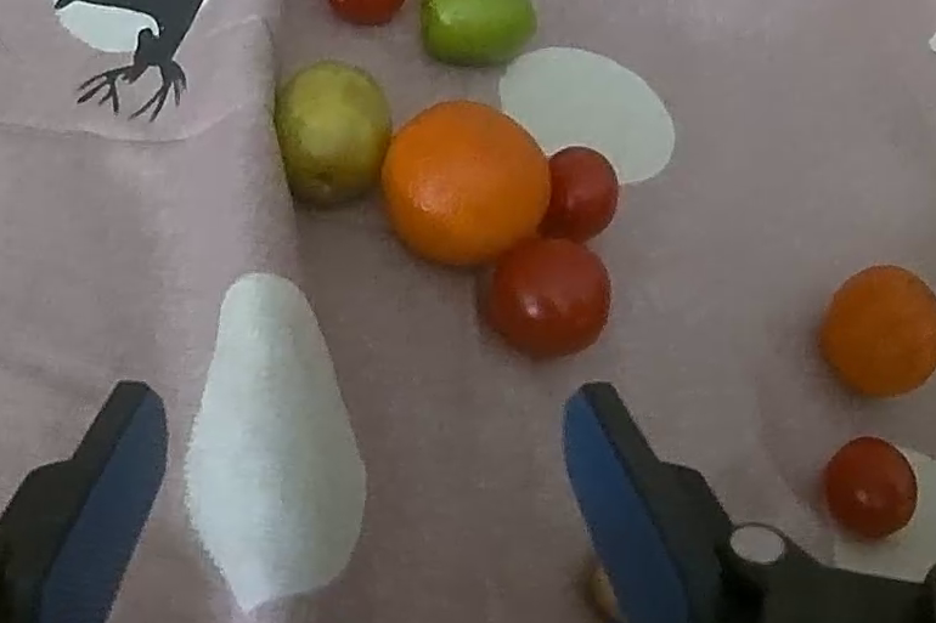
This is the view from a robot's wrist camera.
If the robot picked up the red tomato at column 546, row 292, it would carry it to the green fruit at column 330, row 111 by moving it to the left in the frame.
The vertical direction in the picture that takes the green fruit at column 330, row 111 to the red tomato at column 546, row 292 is down.
